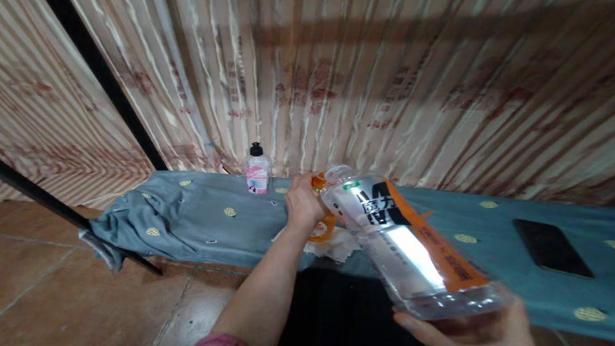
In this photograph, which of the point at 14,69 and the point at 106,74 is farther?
the point at 14,69

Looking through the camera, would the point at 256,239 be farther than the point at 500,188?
No

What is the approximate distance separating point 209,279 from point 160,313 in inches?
8.07

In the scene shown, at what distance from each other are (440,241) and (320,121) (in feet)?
2.590

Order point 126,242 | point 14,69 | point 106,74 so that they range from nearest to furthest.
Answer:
point 126,242, point 106,74, point 14,69

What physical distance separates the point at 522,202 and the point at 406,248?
2.291 feet

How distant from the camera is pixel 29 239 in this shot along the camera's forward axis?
741 mm

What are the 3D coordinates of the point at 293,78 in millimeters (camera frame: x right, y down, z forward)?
(-61, -431, 806)

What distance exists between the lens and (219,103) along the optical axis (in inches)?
33.94

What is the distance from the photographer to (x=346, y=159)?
3.247ft

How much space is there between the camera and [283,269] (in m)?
0.255

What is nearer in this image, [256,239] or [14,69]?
[256,239]

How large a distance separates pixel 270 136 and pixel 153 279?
949mm

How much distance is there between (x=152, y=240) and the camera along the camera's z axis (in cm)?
39.7

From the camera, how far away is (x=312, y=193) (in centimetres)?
34.1

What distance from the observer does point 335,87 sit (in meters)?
0.819

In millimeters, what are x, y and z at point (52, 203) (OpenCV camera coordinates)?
(-501, 73, 310)

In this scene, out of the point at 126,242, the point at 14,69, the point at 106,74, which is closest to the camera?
the point at 126,242

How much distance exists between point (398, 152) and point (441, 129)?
16.7 cm

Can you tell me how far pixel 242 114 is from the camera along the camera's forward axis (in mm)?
902

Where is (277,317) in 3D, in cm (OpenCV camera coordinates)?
(-3.3, 21.7, 21.2)

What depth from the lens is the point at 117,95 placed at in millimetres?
462

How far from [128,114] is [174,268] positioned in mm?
769
